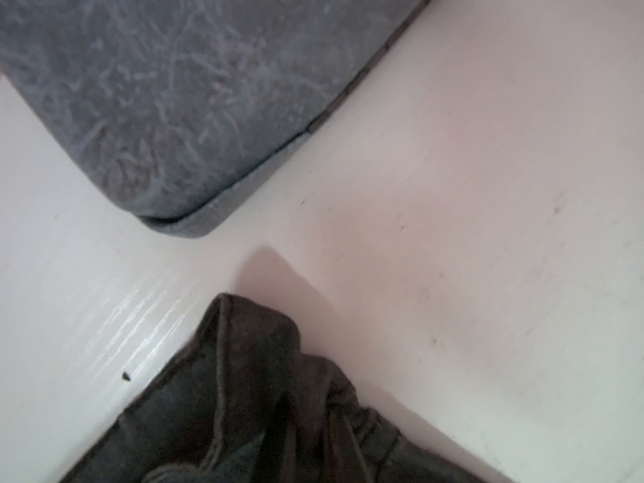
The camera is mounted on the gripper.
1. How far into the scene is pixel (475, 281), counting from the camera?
Its depth is about 9.6 centimeters.
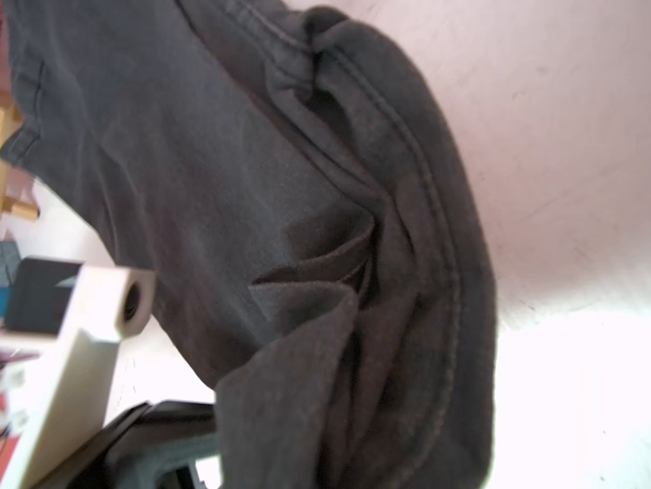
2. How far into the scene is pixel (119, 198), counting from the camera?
Its depth is about 20.8 centimeters.
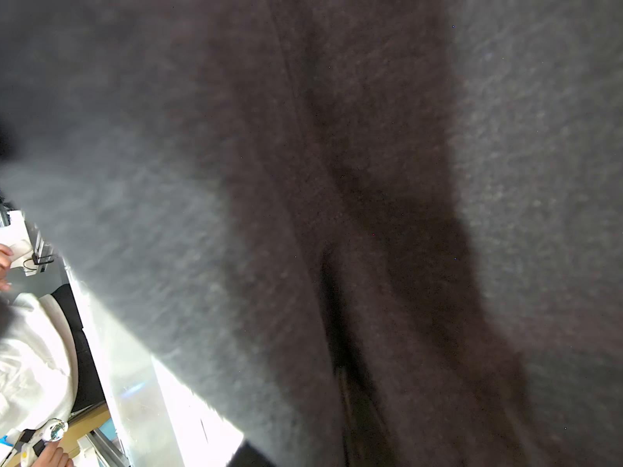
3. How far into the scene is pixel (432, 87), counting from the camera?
Its depth is about 6.0 centimeters.
